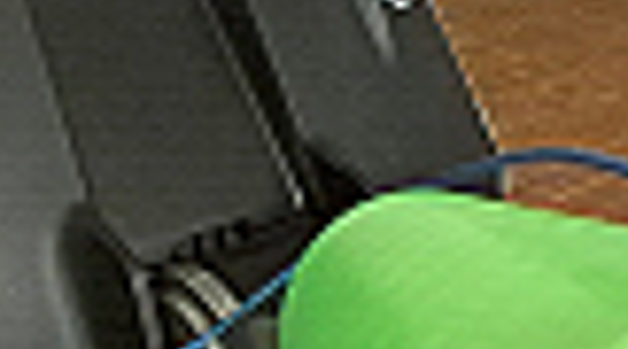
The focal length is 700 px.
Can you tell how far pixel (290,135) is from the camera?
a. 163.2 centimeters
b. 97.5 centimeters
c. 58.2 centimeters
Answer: c. 58.2 centimeters
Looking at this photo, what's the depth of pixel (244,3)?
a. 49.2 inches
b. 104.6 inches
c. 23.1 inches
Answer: c. 23.1 inches
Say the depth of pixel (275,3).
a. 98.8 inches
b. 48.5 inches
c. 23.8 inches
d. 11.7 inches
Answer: c. 23.8 inches
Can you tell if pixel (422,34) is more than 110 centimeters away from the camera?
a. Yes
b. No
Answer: b. No
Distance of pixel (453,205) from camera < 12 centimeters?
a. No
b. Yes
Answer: a. No
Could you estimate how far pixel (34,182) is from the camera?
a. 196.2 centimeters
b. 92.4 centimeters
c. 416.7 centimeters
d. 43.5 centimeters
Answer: d. 43.5 centimeters
